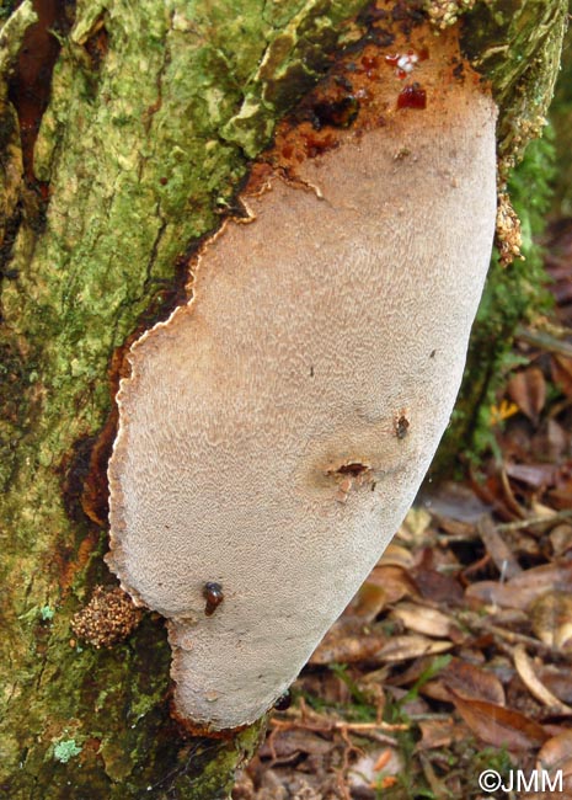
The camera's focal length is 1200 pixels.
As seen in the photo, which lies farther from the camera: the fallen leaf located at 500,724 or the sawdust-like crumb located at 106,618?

the fallen leaf

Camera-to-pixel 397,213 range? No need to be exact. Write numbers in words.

twenty-eight centimetres

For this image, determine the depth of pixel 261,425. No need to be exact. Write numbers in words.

twenty-nine centimetres

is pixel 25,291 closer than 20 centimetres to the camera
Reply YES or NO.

NO

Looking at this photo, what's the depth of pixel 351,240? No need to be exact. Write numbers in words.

twenty-eight centimetres

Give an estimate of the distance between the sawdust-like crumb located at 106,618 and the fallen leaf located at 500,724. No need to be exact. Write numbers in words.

twenty-two centimetres

